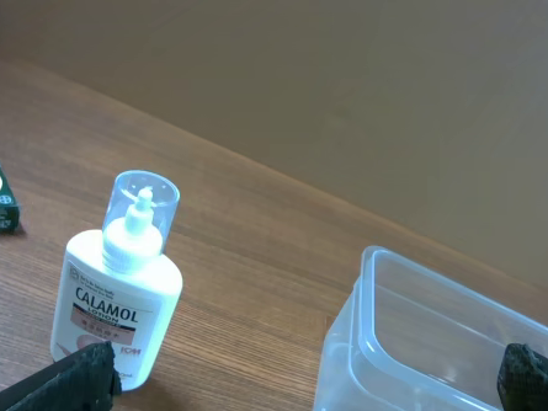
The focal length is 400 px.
Can you confirm whether the small white Calamol bottle is to the right of the gripper?
no
compared to the small white Calamol bottle, is the container at (420, 336) farther from or closer to the camera?
farther
Centring the container at (420, 336) horizontally in the frame: does it need to travel right or left?
left
